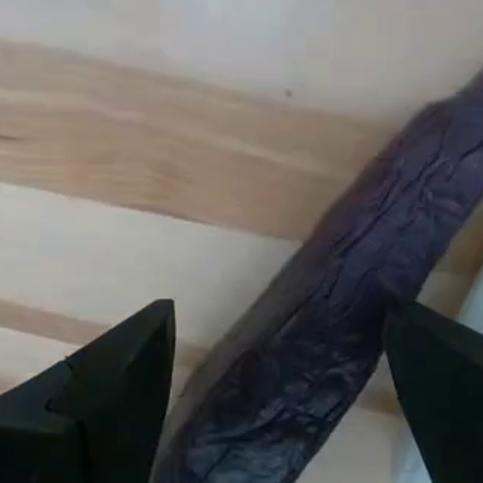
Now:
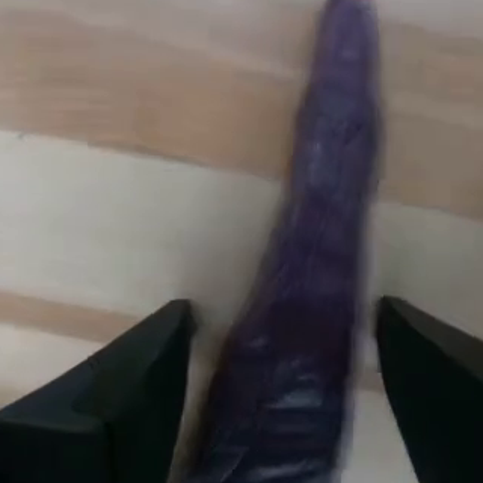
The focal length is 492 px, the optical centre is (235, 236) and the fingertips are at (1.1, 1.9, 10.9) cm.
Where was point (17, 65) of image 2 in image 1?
[71, 149]
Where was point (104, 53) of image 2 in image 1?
[134, 141]
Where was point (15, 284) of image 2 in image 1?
[62, 308]
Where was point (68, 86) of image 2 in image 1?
[107, 165]
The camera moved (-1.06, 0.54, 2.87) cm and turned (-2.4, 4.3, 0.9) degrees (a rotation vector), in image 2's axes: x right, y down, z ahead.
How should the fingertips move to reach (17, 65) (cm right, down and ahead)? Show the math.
Same point in image 1: (71, 149)
Lens distortion: small
With the camera's turn undone = (71, 149) rotated by (2.4, -4.3, -0.9) degrees = (26, 128)
Disparity in y = 128 − 65 = 63 px
Pixels from centre = 128 − 236 = -108 px
Depth = (focal length × move down − pixels from centre × move ahead) ÷ disparity = (492 × 0.54 − (-108) × 2.87) ÷ 63 = (265.68 − (-309.96)) ÷ 63 = 575.64 ÷ 63 = 9.1 cm
Right of the camera = (x − centre x) × depth ÷ focal length = (17 − 235) × 9.1 ÷ 492 = -4.0 cm
Down from the camera = (y − centre y) × depth ÷ focal length = (65 − 236) × 9.1 ÷ 492 = -3.2 cm
From the fingertips = (right, down, depth) − fingertips = (-4.0, -3.2, 9.1) − (1.1, 1.9, 10.9) = (-5.1, -5.1, -1.8) cm
Between the fingers? no
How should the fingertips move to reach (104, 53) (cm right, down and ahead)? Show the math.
Same point in image 1: (134, 141)
Lens distortion: small
With the camera's turn undone = (134, 141) rotated by (2.4, -4.3, -0.9) degrees = (92, 119)
Disparity in y = 119 − 53 = 66 px
Pixels from centre = 119 − 236 = -117 px
Depth = (focal length × move down − pixels from centre × move ahead) ÷ disparity = (492 × 0.54 − (-117) × 2.87) ÷ 66 = (265.68 − (-335.79)) ÷ 66 = 601.47 ÷ 66 = 9.1 cm
Right of the camera = (x − centre x) × depth ÷ focal length = (104 − 235) × 9.1 ÷ 492 = -2.4 cm
Down from the camera = (y − centre y) × depth ÷ focal length = (53 − 236) × 9.1 ÷ 492 = -3.4 cm
From the fingertips = (right, down, depth) − fingertips = (-2.4, -3.4, 9.1) − (1.1, 1.9, 10.9) = (-3.5, -5.3, -1.8) cm
Between the fingers? no
